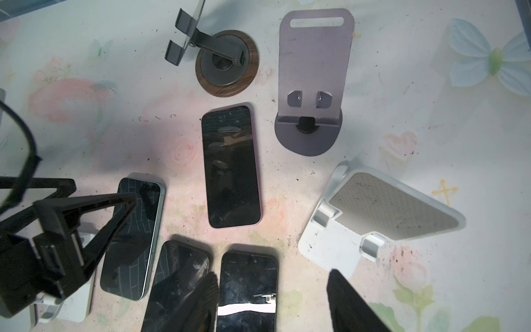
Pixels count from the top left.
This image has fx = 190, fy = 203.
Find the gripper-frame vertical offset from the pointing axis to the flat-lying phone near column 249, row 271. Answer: Down by 0.111 metres
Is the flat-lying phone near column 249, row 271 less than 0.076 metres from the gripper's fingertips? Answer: No
